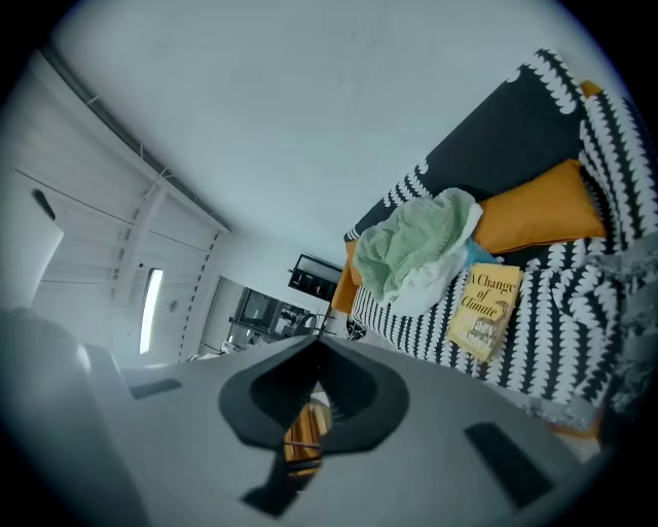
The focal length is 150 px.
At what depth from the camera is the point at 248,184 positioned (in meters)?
1.05

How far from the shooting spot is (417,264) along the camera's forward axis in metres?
0.51

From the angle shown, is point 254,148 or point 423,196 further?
point 254,148

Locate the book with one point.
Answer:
[486,309]

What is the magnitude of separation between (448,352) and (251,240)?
10.581 feet

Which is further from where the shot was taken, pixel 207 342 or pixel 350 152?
pixel 207 342

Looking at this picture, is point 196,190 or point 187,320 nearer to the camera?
point 196,190

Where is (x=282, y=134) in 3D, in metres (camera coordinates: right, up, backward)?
(-0.168, 0.543, -0.534)

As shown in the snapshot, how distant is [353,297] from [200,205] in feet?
7.80

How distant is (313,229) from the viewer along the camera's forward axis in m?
1.55

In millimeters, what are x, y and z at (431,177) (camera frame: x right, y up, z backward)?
(353, 278, -405)

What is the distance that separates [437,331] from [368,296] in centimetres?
61.3

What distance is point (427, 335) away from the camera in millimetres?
479

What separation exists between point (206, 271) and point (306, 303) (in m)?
2.21

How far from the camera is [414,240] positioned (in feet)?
1.71

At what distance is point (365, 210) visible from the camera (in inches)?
35.29

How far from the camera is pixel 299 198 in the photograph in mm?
1036

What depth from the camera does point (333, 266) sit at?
112.81 inches
